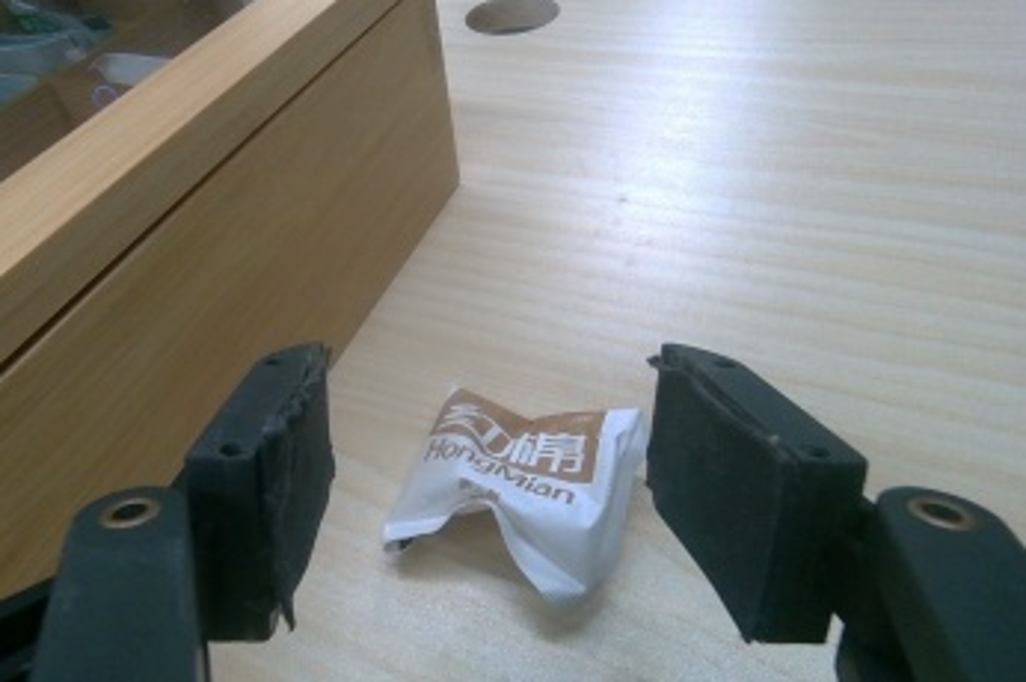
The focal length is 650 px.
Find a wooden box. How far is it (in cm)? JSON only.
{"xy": [146, 268], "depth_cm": 12.3}
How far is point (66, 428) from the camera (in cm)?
11.5
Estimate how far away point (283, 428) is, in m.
0.075
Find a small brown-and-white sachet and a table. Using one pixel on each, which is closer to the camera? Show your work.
Small brown-and-white sachet: pixel (523, 484), depth ≈ 13.8 cm
Table: pixel (811, 212), depth ≈ 20.9 cm
Depths: 13.8 < 20.9
Closer to the camera: small brown-and-white sachet
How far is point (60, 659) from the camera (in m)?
0.048
